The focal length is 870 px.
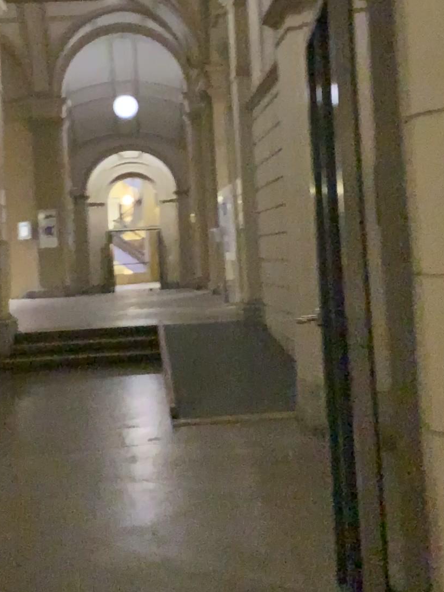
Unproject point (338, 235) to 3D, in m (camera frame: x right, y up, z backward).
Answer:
(0.37, 0.19, -2.78)

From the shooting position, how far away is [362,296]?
2.73 metres

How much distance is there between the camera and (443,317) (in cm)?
220

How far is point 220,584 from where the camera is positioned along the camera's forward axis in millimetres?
3464

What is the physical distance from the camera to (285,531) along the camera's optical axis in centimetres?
402

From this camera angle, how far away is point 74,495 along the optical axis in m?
4.69

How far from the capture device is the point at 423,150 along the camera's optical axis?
2.23 m

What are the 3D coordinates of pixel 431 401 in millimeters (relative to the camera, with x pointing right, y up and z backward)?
(531, -266, -2263)

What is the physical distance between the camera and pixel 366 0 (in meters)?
2.38

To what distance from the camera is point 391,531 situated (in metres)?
2.43

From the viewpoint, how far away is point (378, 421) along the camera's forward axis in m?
2.48
